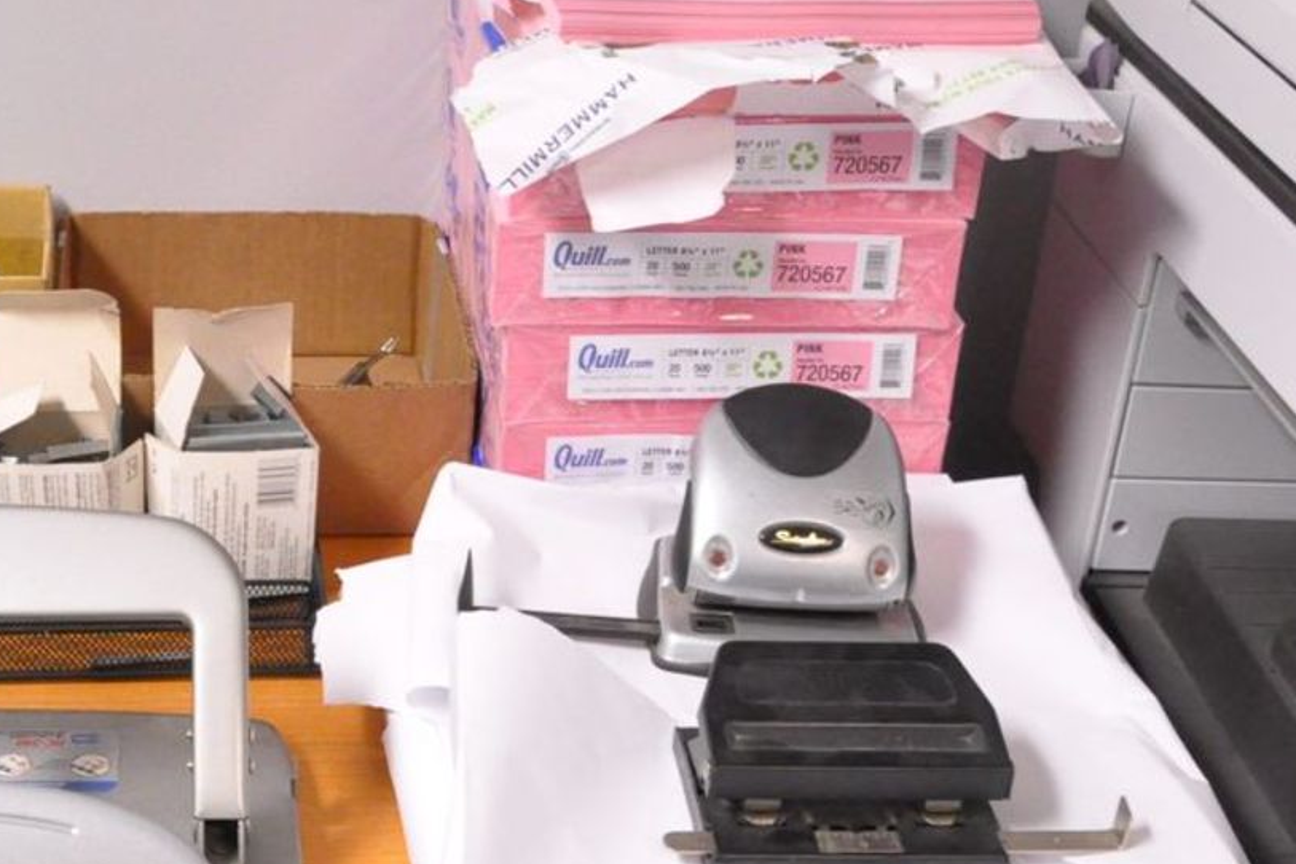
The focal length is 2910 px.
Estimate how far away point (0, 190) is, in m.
1.369
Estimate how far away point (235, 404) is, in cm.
122.1
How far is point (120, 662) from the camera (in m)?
1.209
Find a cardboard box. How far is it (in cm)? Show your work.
Location: (327, 333)
Edges: (83, 214), (471, 437)
Span in the image = √((471 - 83)² + (437 - 214)²) = 448 px
Actual span ≈ 21.4 cm
Distance = focal length · actual span / span in the image = 2910 · 21.4 / 448 = 139.0 cm
